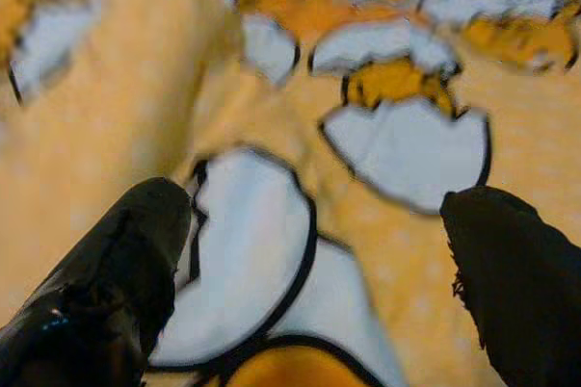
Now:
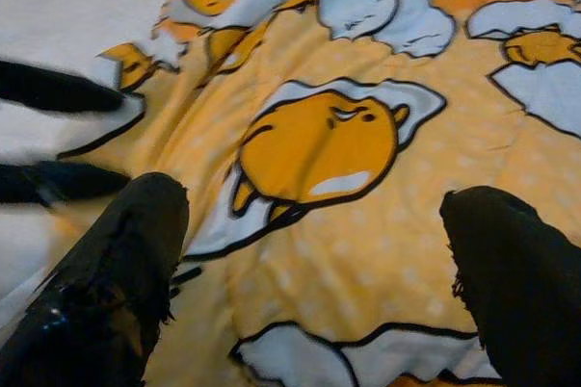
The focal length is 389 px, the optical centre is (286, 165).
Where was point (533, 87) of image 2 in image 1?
[367, 137]
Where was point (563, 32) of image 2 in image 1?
[415, 62]
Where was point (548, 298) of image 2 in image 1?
on the gripper
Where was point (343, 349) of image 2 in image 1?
out of view
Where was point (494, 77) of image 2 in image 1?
[326, 126]
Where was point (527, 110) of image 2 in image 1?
[354, 172]
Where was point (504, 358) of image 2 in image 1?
on the gripper
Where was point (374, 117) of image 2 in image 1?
hidden
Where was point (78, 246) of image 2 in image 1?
on the gripper
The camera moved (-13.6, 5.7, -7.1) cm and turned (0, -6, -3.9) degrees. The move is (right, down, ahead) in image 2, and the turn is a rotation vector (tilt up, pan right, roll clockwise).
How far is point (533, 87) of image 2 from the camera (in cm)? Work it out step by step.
Match in image 1: (367, 137)
Lens distortion: small
Without the rotation = (367, 137) rotated by (0, 6, 3.9) degrees = (412, 143)
Parallax in x = 412 - 533 = -121 px
Pixels from centre = 412 - 286 = 126 px
Depth = (focal length × move right - pixels from centre × move ahead) / parallax = (389 × (-13.6) - 126 × (-7.1)) / (-121) = (-5290.4 - (-894.6)) / (-121) = -4395.8 / (-121) = 36.3 cm
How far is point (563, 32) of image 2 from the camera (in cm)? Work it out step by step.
Match in image 1: (415, 62)
Lens distortion: small
Without the rotation = (415, 62) rotated by (0, 6, 3.9) degrees = (469, 68)
Parallax in x = 469 - 563 = -94 px
Pixels from centre = 469 - 286 = 183 px
Depth = (focal length × move right - pixels from centre × move ahead) / parallax = (389 × (-13.6) - 183 × (-7.1)) / (-94) = (-5290.4 - (-1299.3)) / (-94) = -3991.1 / (-94) = 42.5 cm
